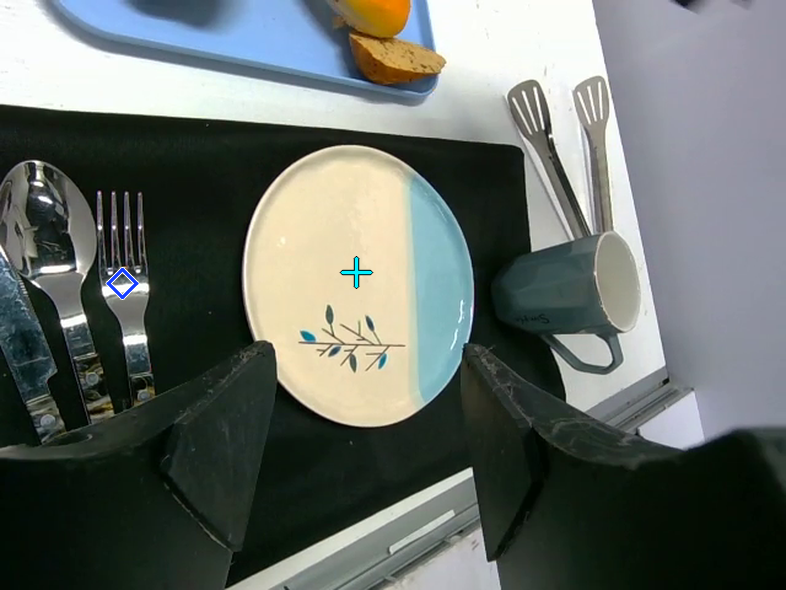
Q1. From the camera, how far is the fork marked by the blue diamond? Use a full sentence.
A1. Seen from the camera, the fork marked by the blue diamond lies at a depth of 263 mm.

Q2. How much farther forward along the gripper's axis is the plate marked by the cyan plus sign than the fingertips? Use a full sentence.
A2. The forward offset of the plate marked by the cyan plus sign from the gripper's fingertips along the approach axis is 163 mm.

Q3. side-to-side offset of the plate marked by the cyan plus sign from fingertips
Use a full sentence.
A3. Relative to the jaws, the side-to-side position of the plate marked by the cyan plus sign is 16 mm to the left.

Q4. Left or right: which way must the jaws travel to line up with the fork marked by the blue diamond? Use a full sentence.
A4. Aligning the TCP with the fork marked by the blue diamond requires a shift to the left.

